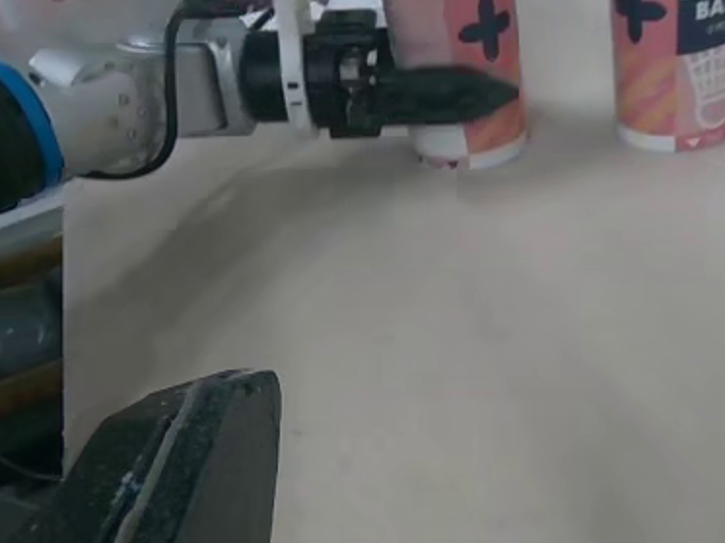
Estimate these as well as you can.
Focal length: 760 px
[INFO] closer to camera (point (x=607, y=357) vs point (x=137, y=84)): Point (x=607, y=357).
[INFO] closer to camera (point (x=205, y=508) vs point (x=619, y=353)): Point (x=205, y=508).
[INFO] point (x=339, y=460) camera range: 25.9 cm.
[INFO] point (x=313, y=450) depth from viewpoint: 26.6 cm.
[INFO] d(point (x=313, y=450), point (x=607, y=357)): 11.1 cm.
[INFO] point (x=335, y=388) z distance from camera: 29.1 cm.
